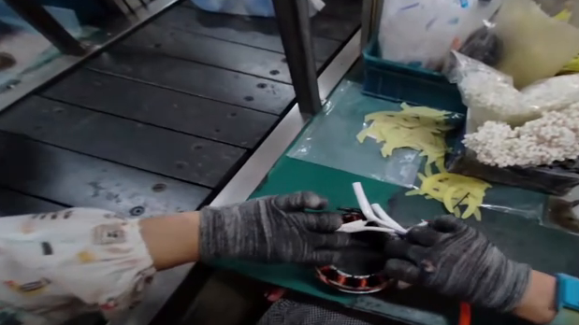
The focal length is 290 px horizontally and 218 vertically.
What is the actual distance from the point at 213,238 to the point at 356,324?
0.992ft

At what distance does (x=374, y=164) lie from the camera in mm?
441

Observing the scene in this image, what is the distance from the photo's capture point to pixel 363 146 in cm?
47.3

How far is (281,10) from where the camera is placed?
38.0 cm

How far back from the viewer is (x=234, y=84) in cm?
61.9

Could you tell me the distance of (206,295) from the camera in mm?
475

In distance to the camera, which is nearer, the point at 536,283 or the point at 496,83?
the point at 536,283

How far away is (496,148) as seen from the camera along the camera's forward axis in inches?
11.99

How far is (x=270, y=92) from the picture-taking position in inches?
23.02

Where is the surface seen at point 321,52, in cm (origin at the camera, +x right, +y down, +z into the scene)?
(7.3, -28.7, 65.5)

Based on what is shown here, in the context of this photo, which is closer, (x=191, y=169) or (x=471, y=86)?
(x=471, y=86)

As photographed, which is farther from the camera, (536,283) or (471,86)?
(471,86)

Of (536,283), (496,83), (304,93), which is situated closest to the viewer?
(536,283)

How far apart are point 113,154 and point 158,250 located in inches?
13.45

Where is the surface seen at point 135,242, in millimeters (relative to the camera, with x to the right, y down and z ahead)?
(-113, 82, 247)

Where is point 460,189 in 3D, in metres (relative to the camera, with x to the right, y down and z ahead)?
(0.251, 0.049, 0.390)

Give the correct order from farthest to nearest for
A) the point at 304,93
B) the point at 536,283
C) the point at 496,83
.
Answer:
the point at 304,93 > the point at 496,83 > the point at 536,283

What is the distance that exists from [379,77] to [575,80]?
0.281m

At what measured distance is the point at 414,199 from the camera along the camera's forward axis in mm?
393

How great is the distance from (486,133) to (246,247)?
30.6 centimetres

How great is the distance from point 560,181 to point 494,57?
260 mm

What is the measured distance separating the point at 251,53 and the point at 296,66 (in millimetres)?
264

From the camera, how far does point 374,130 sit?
489 mm
